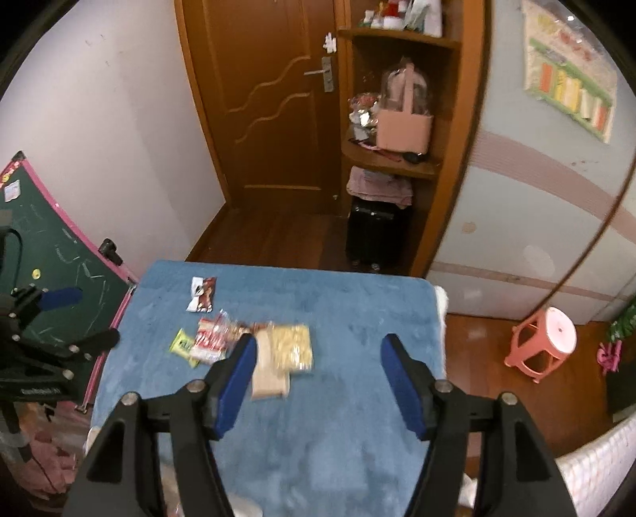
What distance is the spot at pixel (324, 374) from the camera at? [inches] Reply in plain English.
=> The spot at pixel (324, 374) lies at roughly 13.9 inches from the camera.
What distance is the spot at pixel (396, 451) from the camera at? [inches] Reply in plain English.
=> The spot at pixel (396, 451) lies at roughly 10.6 inches from the camera.
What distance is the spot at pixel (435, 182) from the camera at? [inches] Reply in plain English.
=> The spot at pixel (435, 182) lies at roughly 24.3 inches from the camera.
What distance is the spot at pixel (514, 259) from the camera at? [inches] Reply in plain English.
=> The spot at pixel (514, 259) lies at roughly 28.7 inches from the camera.
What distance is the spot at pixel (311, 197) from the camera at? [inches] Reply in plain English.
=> The spot at pixel (311, 197) lies at roughly 59.8 inches from the camera.
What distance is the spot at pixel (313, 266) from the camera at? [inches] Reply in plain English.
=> The spot at pixel (313, 266) lies at roughly 52.7 inches from the camera.
